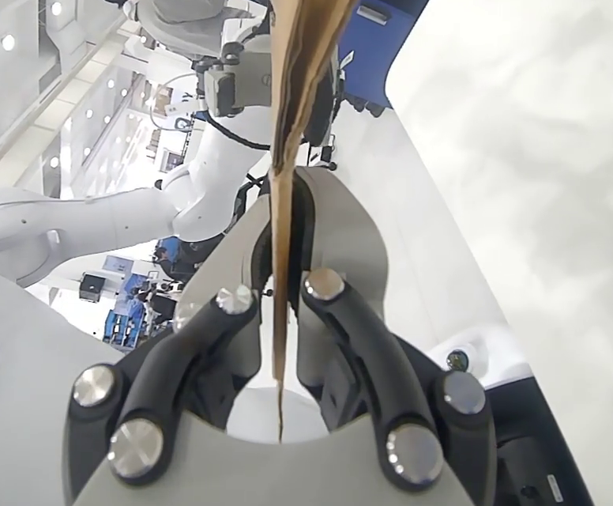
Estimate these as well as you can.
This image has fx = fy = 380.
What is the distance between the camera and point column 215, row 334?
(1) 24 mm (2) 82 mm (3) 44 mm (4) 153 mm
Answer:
2
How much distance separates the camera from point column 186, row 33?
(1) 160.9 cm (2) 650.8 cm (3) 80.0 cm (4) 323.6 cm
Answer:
1
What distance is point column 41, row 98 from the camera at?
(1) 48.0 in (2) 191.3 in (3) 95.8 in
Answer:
2
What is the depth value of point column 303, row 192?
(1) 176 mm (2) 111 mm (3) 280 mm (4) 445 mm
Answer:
2
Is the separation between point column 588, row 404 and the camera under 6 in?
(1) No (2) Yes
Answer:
1
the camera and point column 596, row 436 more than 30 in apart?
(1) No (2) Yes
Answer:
1
